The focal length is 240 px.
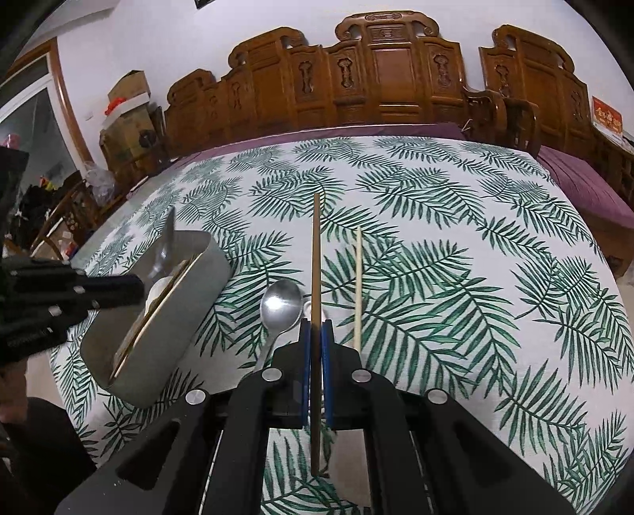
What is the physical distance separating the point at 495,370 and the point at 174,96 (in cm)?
224.1

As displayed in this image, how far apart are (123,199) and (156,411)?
189.6 centimetres

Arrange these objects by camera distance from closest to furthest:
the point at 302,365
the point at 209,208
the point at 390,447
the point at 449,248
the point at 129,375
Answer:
the point at 390,447 < the point at 302,365 < the point at 129,375 < the point at 449,248 < the point at 209,208

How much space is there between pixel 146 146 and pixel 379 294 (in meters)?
2.09

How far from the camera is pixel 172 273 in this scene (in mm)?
311

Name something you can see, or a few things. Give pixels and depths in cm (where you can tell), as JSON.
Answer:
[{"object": "dark brown chopstick", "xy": [316, 254]}, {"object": "pale chopstick", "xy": [358, 285], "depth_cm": 22.7}]

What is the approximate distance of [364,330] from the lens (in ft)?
0.65

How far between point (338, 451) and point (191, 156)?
1.84 m

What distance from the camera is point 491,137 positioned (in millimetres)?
488

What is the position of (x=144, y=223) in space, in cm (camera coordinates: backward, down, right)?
(-50.2, -11.2, -43.4)

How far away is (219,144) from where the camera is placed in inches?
56.79

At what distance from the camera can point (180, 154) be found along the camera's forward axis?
162.6 centimetres

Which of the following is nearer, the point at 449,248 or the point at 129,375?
the point at 129,375

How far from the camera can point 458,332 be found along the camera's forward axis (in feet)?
0.57

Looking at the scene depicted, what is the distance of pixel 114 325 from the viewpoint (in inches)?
8.97

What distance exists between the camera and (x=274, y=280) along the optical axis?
0.859 ft

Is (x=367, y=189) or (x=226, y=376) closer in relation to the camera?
(x=226, y=376)

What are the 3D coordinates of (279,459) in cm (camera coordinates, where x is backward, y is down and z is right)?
(-13.3, 13.7, -2.5)
